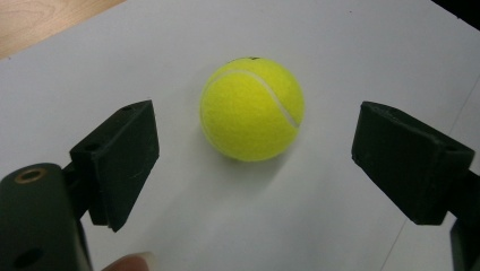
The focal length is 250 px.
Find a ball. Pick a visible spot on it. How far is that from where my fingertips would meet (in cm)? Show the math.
Where the fingertips would meet: pixel (250, 124), depth ≈ 10.8 cm
Ball: pixel (251, 108), depth ≈ 13.1 cm
Forward = object depth − fingertip depth = 13.1 − 10.8 = 2.3 cm
Right of the fingertips ≈ 0.2 cm
Down from the fingertips ≈ -0.9 cm
Straight-line distance = √(forward² + right² + down²) = √(2.3² + 0.2² + (-0.9)²) = 2.5 cm
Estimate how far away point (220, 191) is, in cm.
16.6
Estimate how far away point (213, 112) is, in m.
0.138
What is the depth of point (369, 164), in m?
0.091
